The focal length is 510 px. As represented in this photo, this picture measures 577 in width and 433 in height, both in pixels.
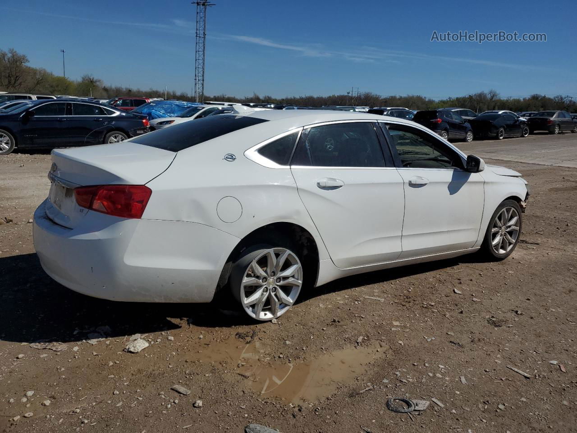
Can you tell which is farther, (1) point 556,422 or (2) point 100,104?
(2) point 100,104

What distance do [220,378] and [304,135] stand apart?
6.59ft

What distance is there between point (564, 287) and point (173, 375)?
394cm

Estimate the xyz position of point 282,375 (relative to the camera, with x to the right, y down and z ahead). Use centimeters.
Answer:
(-4, 104, 335)

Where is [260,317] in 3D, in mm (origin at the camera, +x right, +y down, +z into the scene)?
(-214, 780, 3934)

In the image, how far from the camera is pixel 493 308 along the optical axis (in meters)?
4.54

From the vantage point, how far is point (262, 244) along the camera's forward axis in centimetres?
384

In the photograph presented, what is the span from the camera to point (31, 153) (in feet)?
49.3

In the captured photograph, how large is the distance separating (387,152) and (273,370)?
2.28 m

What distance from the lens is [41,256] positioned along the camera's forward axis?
376 centimetres

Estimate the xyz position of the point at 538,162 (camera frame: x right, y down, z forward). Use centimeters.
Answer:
(834, -180, 1702)

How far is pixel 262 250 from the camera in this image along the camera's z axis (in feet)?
12.4

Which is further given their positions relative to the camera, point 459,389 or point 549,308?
point 549,308

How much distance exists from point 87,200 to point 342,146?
82.7 inches

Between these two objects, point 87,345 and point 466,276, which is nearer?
point 87,345

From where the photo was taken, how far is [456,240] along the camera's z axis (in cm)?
516

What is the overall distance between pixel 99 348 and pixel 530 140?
28976mm

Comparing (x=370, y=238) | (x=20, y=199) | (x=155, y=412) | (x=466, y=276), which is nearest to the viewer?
(x=155, y=412)

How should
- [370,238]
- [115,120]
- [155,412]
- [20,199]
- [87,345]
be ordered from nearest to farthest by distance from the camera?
[155,412] → [87,345] → [370,238] → [20,199] → [115,120]

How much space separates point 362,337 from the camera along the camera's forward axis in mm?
3918

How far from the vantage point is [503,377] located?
3398mm

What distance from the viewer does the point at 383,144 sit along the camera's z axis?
4.65 m

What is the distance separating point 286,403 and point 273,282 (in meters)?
1.09
